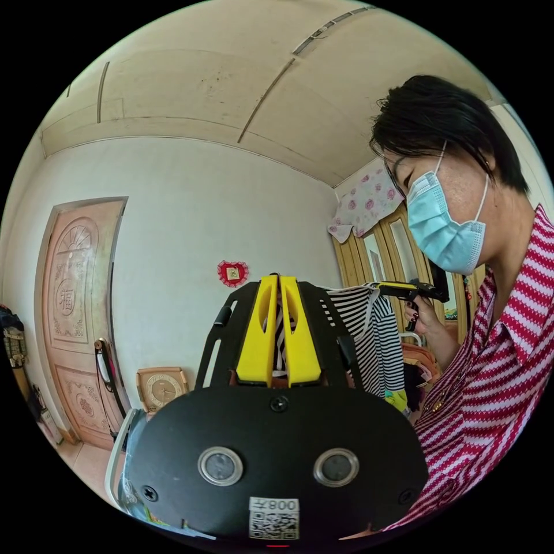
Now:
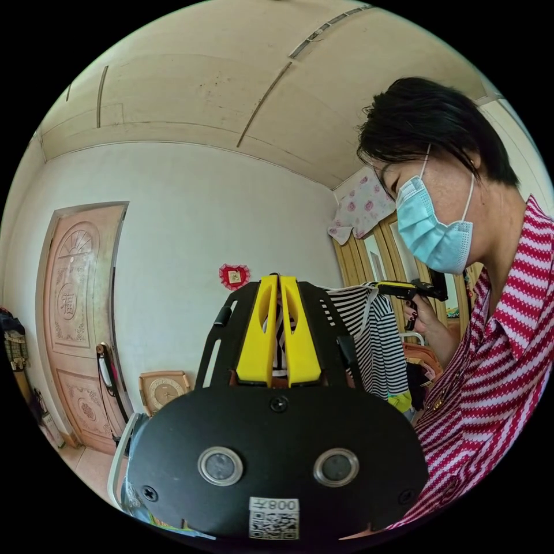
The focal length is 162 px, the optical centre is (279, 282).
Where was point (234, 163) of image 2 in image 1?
[235, 159]
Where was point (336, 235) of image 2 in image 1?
[335, 233]
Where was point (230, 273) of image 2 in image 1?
[228, 269]
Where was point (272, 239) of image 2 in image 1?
[271, 236]
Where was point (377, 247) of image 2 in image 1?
[376, 247]
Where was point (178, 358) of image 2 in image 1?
[176, 355]
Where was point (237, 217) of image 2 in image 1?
[237, 213]
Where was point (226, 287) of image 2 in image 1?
[224, 284]
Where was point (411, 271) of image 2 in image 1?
[410, 271]
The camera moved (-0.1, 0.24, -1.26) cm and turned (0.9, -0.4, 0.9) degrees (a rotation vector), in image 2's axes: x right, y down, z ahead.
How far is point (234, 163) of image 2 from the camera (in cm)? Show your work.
Match in image 1: (235, 159)
Lens distortion: too large to triangulate
Depth ~ 227.4 cm
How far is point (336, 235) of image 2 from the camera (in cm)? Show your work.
Match in image 1: (335, 233)
Lens distortion: small
Without the rotation = (335, 233) rotated by (-0.9, 0.4, -0.9) degrees = (335, 235)
Parallax in x = 335 - 336 = -1 px, too small to triangulate
Depth ~ 303.6 cm
